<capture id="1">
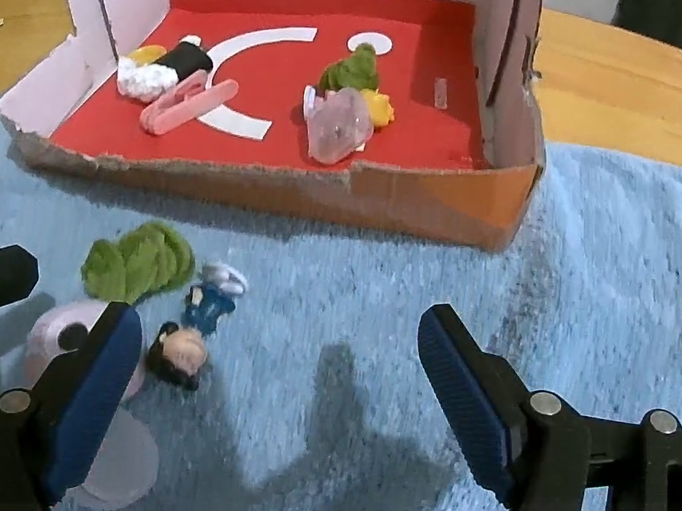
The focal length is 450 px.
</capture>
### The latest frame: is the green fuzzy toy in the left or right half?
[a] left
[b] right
[a]

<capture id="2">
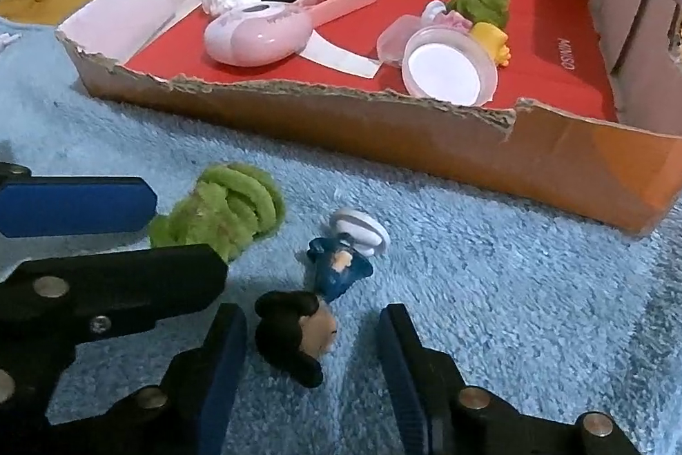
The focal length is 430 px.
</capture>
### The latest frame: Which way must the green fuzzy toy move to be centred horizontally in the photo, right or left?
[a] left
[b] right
[b]

